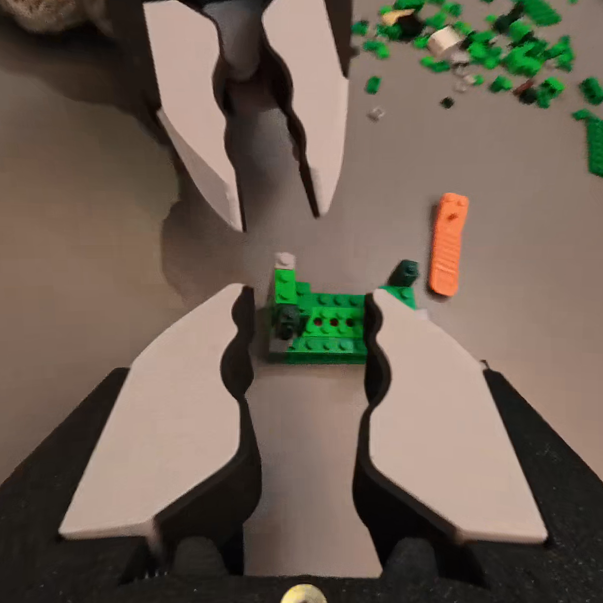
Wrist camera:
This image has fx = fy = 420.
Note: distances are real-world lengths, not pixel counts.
Operator: I want to know how far the spot at pixel (337, 542) is from the spot at pixel (579, 194).
Robot: 11.6 inches.
Operator: Compute the depth of the spot at pixel (32, 491) in camera coordinates.
Robot: 2.6 inches.
Operator: So how far away from us is the spot at pixel (598, 489) in this picture?
Robot: 2.6 inches.
Operator: Checking: how far is the spot at pixel (456, 367) from my camera right now?
Robot: 3.6 inches.
